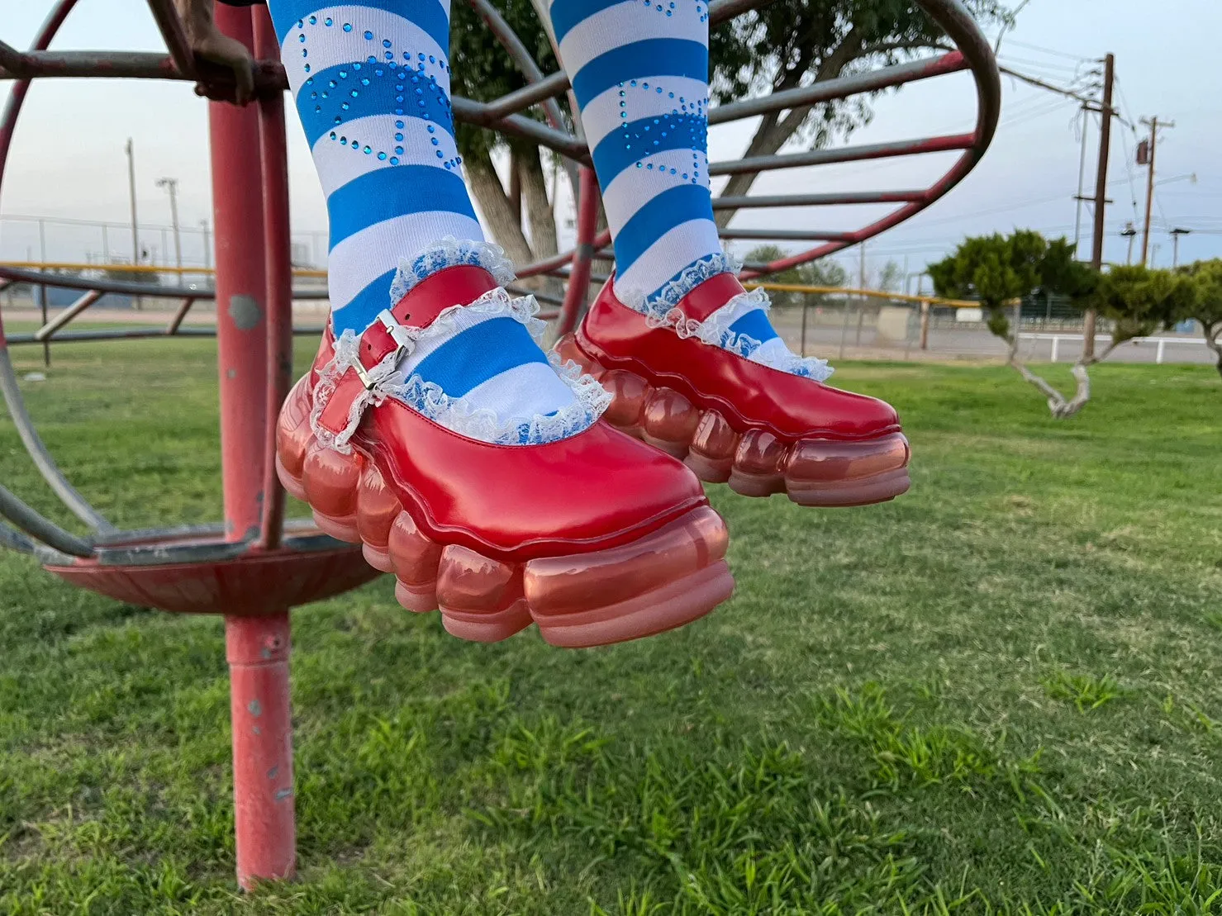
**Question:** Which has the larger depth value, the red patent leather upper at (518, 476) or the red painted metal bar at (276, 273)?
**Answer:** The red painted metal bar

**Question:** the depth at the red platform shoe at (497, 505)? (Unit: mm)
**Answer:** 629 mm

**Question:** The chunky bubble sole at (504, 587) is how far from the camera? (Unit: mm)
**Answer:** 621 mm

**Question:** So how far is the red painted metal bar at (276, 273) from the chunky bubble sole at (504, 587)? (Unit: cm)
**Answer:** 33.7 cm

